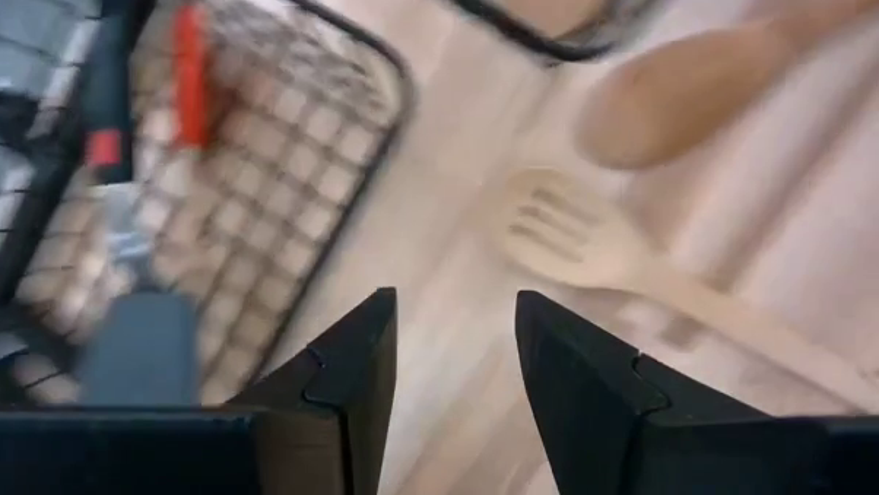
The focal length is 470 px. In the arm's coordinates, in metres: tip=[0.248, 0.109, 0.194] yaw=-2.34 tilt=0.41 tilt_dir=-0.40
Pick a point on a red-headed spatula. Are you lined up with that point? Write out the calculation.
Red-headed spatula: at (189, 73)
Going straight down, the gripper lands at: (480, 278)
Offset right in the image ≈ -0.172 m
Offset up in the image ≈ 0.126 m
Image right, in the arm's axes = (cos(yaw), sin(yaw)) = (cos(-2.34), sin(-2.34)) = (-0.696, -0.718)
Image up, in the arm's axes = (-sin(yaw), cos(yaw)) = (0.718, -0.696)
Move = offset right × image right + offset up × image up = -0.172 × (-0.696, -0.718) + 0.126 × (0.718, -0.696) = (0.210, 0.036) m
Target = tip + move = (0.248, 0.109) + (0.210, 0.036) = (0.458, 0.145) m
Distance to move = √(0.210² + 0.036²) = 0.213 m
Lined up (within 0.02 m)? 0.213 ≥ 0.02, so no
